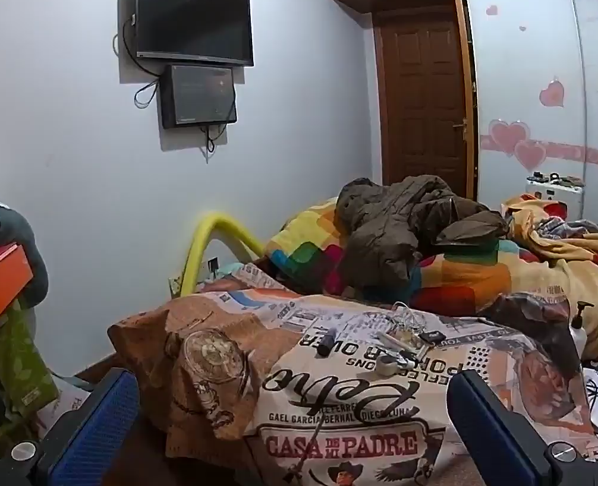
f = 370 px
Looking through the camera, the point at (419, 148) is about 119.0 inches away.
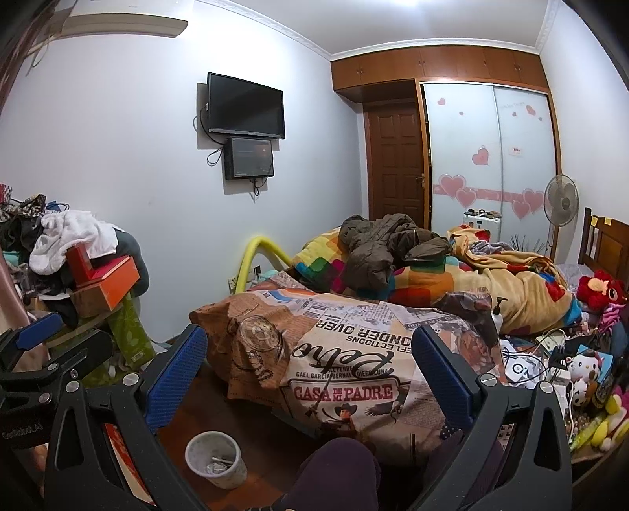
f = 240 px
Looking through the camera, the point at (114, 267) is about 24.0 inches away.
